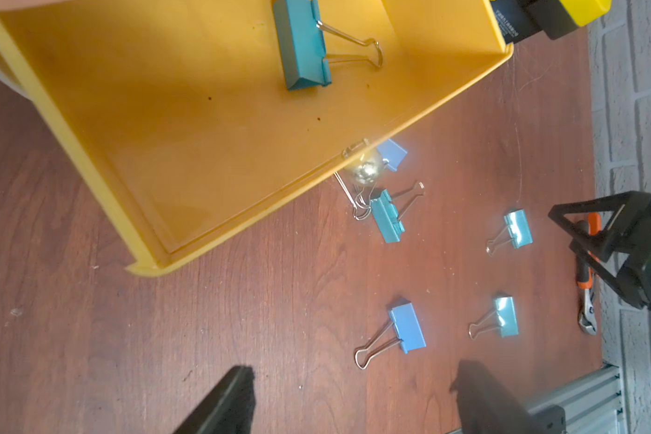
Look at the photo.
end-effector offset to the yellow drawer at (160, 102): 102 millimetres to the left; 54 millimetres up; 102 millimetres forward.
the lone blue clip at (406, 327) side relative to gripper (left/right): Right.
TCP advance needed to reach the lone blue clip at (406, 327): 182 millimetres.
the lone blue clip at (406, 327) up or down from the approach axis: Down.
